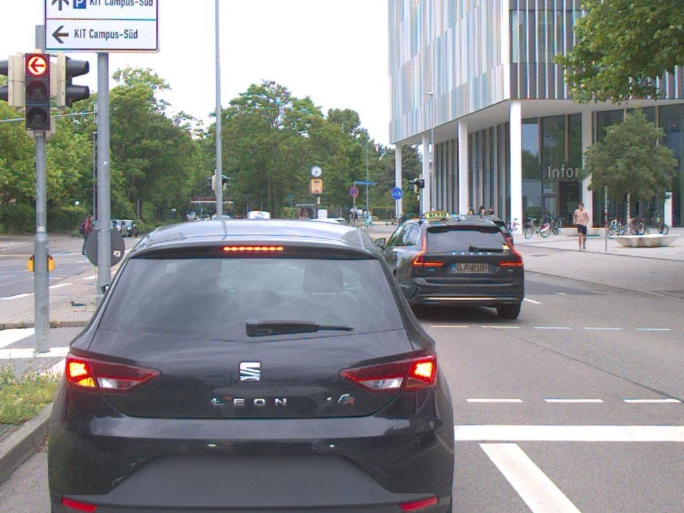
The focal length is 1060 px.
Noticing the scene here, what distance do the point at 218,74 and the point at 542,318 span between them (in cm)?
2822

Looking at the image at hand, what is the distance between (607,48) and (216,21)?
22767mm

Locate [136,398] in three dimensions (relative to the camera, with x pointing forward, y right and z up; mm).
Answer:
(4069, -790, -520)

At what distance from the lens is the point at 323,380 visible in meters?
4.06

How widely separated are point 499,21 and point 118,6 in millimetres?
54071

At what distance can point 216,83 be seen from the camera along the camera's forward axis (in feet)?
137

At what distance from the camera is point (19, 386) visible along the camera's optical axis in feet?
25.2

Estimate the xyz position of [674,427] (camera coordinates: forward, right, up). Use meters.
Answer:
(7.64, 2.36, -1.15)

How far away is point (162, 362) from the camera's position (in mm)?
3990

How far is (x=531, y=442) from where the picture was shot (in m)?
7.06

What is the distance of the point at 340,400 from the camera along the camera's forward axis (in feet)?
13.3

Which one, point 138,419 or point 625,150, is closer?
point 138,419

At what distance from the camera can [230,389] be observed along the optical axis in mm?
3992

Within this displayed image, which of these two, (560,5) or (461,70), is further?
(461,70)

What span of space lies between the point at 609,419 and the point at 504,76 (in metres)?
60.0

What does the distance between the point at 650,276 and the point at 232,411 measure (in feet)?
77.9

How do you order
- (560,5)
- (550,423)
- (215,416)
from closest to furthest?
(215,416)
(550,423)
(560,5)

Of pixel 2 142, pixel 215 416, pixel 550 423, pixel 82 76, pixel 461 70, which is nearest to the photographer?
pixel 215 416

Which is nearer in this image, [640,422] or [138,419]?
[138,419]

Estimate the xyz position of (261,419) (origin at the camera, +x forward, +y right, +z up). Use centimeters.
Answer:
(399, -30, -58)

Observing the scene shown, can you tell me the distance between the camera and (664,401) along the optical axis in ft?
28.9

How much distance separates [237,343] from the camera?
13.6 ft

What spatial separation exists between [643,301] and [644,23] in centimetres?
540
